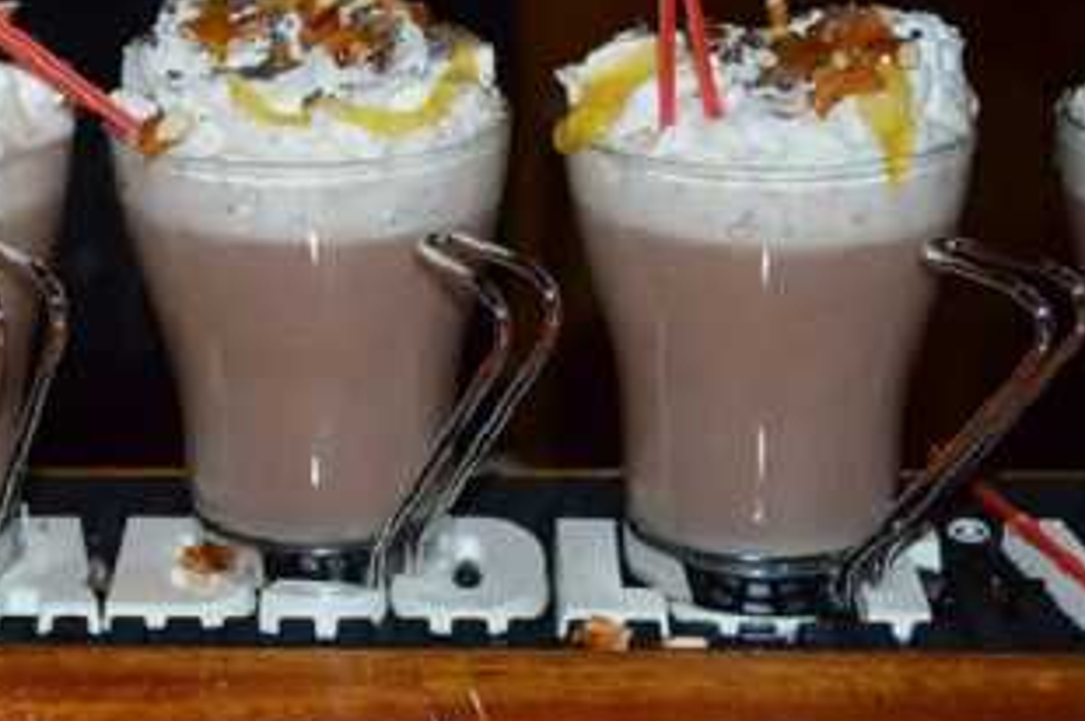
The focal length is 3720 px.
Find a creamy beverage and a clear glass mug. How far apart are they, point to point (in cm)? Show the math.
Creamy beverage: pixel (306, 239), depth: about 78.1 cm
Clear glass mug: pixel (789, 362), depth: about 78.9 cm
Gap in the image plane: about 10.6 cm
Depth gap = 78.9 - 78.1 = 0.8 cm
Straight-line distance = sqrt(gap in the image plane^2 + depth gap^2) = sqrt(10.6^2 + 0.8^2) = 10.6 cm
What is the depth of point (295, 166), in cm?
77.3
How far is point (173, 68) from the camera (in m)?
0.788
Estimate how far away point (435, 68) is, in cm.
78.6
